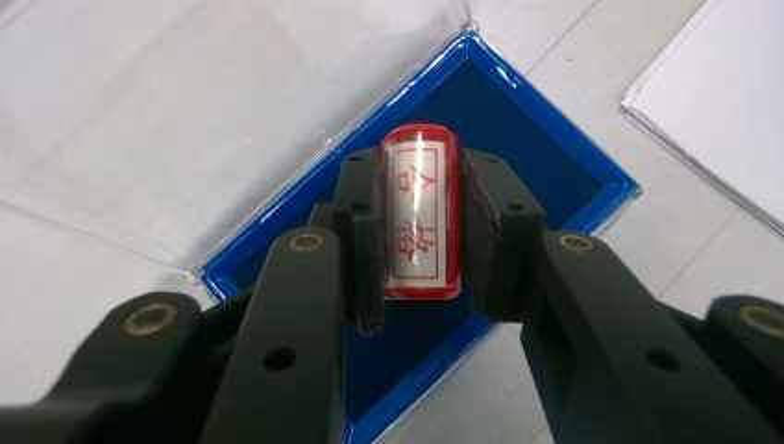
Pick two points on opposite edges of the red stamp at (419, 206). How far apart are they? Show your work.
Physical size ≈ 4.5 cm
Edge pixels: (419, 124), (421, 298)
Size in pixels = sqrt((421 - 419)^2 + (298 - 124)^2) = 174 px
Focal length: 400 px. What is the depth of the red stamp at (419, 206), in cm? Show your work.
Distance from the camera = focal length * physical size / size in pixels = 400 * 4.5 / 174 = 10.3 cm
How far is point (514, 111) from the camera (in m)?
0.143
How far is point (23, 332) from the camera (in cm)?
15.8
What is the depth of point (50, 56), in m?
0.174
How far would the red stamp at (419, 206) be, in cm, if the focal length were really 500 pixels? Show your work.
Distance from the camera = focal length * physical size / size in pixels = 500 * 4.5 / 174 = 12.9 cm
